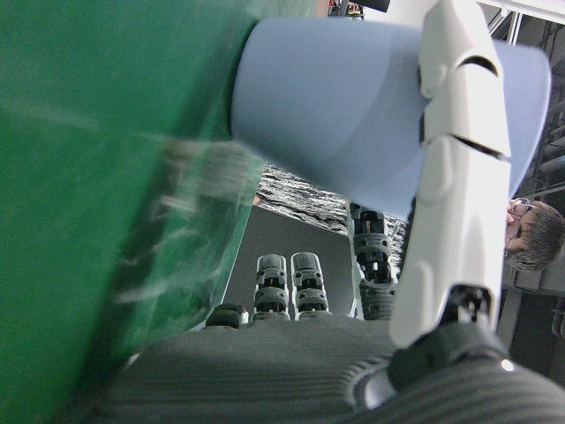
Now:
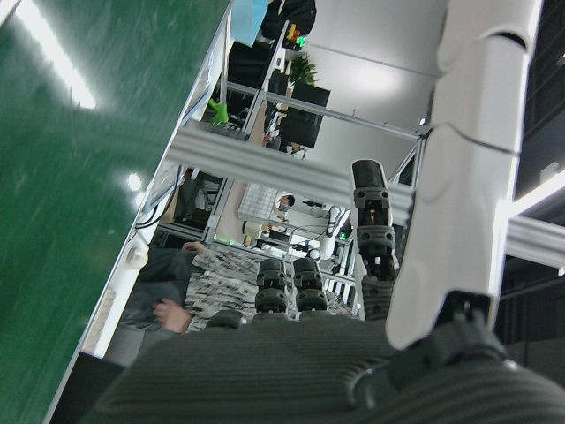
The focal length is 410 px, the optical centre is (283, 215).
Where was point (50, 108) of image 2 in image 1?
out of view
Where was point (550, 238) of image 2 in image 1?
out of view
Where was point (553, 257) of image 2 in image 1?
out of view
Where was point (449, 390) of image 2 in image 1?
on the gripper
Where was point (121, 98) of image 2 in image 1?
out of view
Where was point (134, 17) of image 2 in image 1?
out of view
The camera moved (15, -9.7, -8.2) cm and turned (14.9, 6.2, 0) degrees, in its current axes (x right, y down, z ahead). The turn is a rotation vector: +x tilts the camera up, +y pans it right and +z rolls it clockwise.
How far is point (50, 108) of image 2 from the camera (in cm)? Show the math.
In image 1: out of view, so can't triangulate
Estimated depth ≈ 26.1 cm
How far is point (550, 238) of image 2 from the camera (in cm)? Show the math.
In image 1: out of view, so can't triangulate
Estimated depth ≈ 66.2 cm
